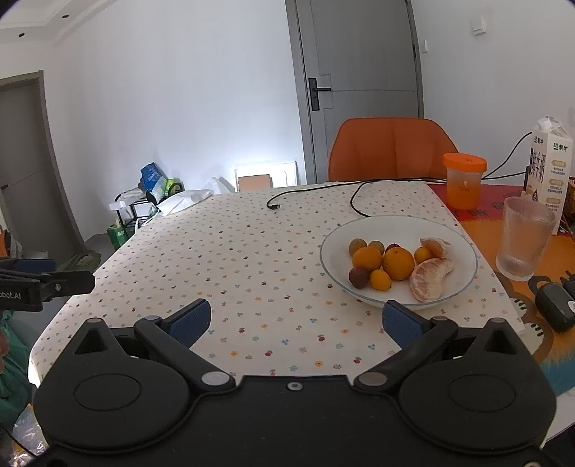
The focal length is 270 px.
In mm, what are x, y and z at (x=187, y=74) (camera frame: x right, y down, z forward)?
(-803, -1209, 1603)

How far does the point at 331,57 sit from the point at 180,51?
1.113 m

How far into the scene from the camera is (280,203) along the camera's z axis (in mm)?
619

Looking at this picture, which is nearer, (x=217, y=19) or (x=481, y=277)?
(x=481, y=277)

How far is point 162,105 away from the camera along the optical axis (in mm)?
1724

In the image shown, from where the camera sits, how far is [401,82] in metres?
1.530

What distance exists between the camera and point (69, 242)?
80.04 inches

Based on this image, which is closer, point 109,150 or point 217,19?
point 217,19

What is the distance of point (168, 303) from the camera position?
0.337 m

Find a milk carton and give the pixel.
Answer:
(550, 169)

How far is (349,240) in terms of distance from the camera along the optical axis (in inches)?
15.21

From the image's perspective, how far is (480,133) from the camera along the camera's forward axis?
962 mm

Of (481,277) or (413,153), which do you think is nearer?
(481,277)

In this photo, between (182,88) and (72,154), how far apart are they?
1.456m

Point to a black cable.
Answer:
[354, 196]

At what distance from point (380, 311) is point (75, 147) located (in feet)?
9.669

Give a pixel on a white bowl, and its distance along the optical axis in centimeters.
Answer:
(334, 259), 34.7 centimeters

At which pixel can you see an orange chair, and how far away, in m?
(392, 149), 0.859 m

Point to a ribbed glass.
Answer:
[523, 239]

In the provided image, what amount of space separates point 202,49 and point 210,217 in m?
1.674

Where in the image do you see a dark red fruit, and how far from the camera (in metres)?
[358, 277], 0.308 metres

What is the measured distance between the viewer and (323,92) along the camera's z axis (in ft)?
5.331

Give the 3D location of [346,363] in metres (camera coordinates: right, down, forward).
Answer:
(0.048, 0.120, 0.232)
